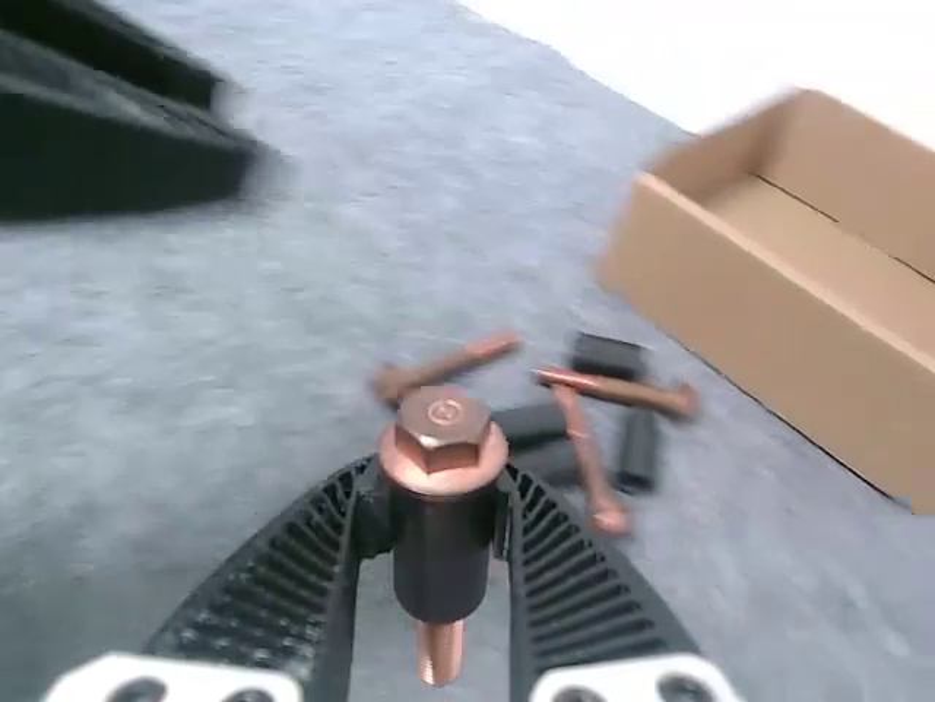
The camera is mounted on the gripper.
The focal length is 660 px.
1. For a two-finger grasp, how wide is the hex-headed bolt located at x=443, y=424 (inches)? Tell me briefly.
The span of the hex-headed bolt located at x=443, y=424 from edge to edge is 0.6 inches.
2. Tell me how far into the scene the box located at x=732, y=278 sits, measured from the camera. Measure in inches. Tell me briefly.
The distance between the lens and the box located at x=732, y=278 is 11.4 inches.
